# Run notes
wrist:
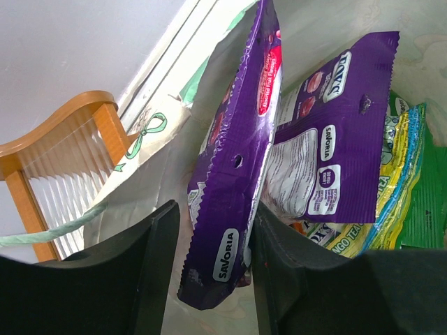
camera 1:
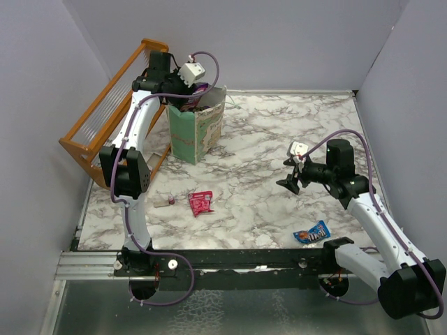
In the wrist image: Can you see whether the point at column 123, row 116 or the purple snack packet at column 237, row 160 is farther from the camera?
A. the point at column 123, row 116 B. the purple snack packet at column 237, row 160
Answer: A
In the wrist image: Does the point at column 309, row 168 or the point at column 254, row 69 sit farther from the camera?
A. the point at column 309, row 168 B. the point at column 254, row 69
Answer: A
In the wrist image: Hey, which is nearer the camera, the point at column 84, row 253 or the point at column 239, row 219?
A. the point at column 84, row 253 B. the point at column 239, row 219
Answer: A
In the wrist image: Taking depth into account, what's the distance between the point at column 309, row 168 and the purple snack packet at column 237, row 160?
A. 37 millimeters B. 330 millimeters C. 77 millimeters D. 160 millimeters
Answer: C
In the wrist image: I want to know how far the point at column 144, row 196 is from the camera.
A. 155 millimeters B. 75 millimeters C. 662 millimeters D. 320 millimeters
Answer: A
